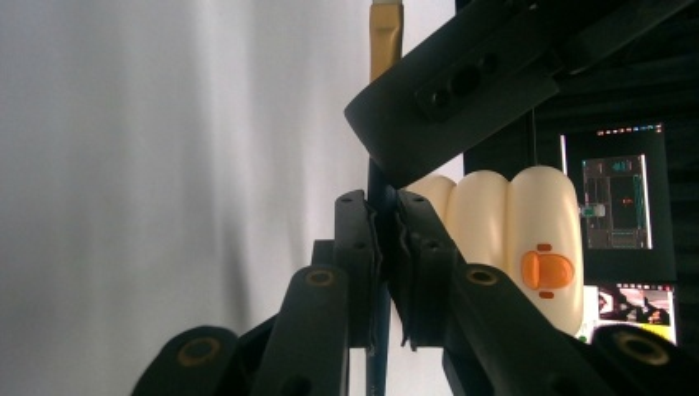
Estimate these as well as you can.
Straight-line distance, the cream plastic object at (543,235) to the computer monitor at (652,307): 67.9 in.
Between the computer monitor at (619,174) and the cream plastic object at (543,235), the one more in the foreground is the cream plastic object.
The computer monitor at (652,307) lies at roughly 55.8 in from the camera.
